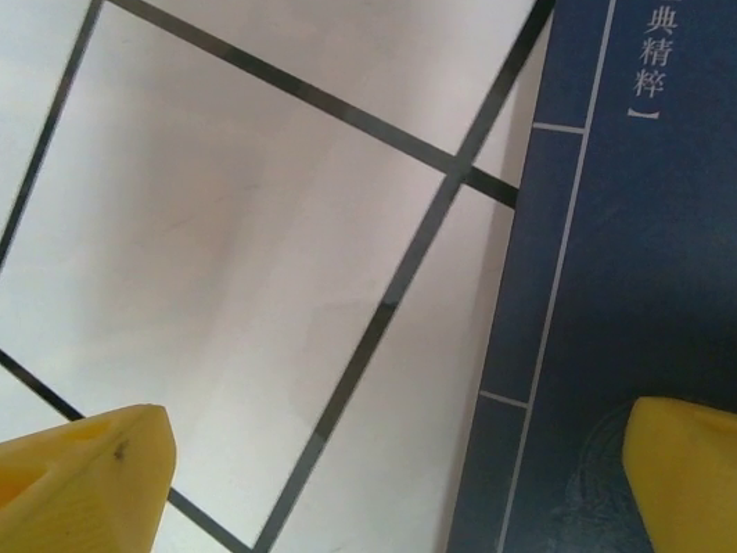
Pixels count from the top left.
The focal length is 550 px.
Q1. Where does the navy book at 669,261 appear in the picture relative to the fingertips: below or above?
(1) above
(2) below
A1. 1

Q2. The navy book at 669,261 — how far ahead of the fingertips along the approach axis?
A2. 1.3 cm

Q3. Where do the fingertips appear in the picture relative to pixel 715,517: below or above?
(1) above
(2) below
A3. 1

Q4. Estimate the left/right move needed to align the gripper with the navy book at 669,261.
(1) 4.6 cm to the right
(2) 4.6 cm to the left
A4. 1

